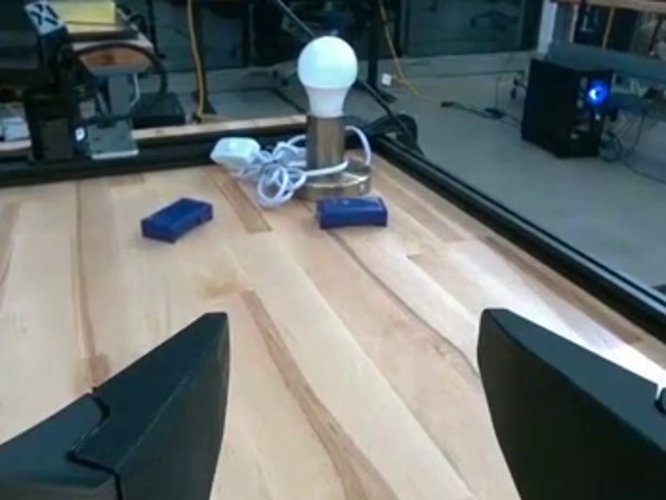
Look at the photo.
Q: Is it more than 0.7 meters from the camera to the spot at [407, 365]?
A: No.
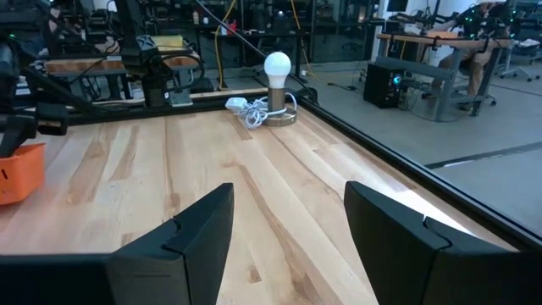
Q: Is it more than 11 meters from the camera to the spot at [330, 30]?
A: No.
